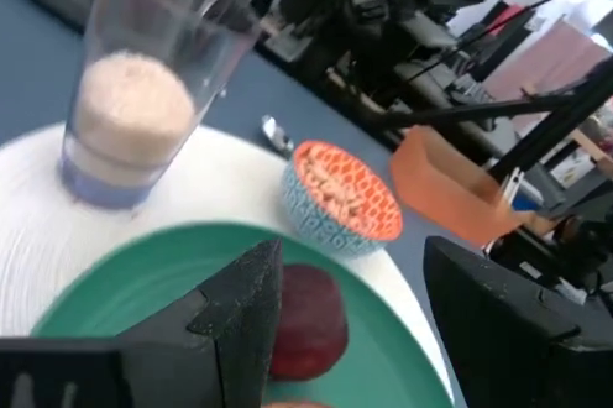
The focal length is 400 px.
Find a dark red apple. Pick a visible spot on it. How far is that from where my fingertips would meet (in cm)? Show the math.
Where the fingertips would meet: at (351, 259), depth ~ 11.0 cm
Dark red apple: at (309, 346), depth ~ 21.2 cm
Forward = object depth - fingertip depth = 21.2 - 11.0 = 10.2 cm
Right of the fingertips ~ -1.3 cm
Down from the fingertips ~ 6.4 cm
Total distance = sqrt(forward**2 + right**2 + down**2) = sqrt(10.2**2 + (-1.3)**2 + 6.4**2) = 12.1 cm
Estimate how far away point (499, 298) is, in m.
0.069
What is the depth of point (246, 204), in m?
0.360
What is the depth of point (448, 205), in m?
0.561
